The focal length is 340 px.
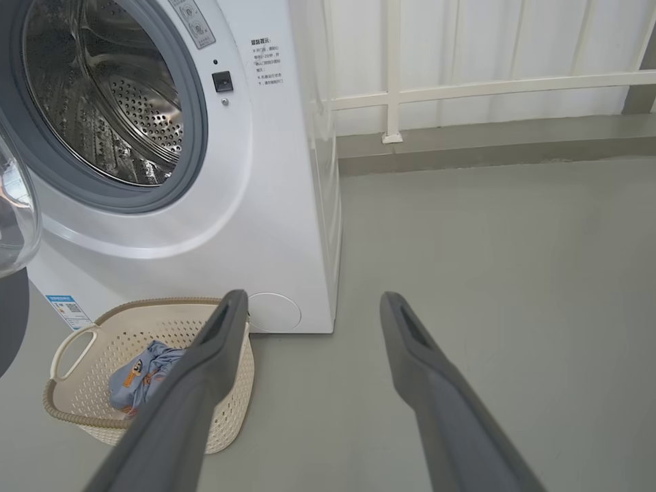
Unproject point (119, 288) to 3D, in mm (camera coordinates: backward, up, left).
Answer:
(-573, -76, 374)

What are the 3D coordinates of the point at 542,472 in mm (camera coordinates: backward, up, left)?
(-420, -277, -262)

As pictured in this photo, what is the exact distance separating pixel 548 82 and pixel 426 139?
0.378 meters

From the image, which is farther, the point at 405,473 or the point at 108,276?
the point at 108,276

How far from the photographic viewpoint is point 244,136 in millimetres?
412

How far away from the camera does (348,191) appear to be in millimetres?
1087

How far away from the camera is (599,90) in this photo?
3.679 feet

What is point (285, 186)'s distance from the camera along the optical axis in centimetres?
43.3

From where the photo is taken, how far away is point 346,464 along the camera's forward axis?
449 millimetres

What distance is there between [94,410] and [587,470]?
2.229ft

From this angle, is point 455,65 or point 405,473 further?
point 455,65

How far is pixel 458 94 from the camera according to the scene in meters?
1.102

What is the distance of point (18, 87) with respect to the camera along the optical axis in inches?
16.66

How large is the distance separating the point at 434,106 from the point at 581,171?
0.496 meters

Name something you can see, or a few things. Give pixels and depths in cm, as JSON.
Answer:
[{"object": "floor", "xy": [550, 272], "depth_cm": 70.3}, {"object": "small blue label", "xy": [67, 311], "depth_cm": 63.0}, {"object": "white railing", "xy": [480, 85], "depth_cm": 107.7}]

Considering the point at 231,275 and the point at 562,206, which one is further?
the point at 562,206

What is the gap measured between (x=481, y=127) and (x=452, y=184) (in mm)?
316

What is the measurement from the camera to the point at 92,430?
41.5 cm
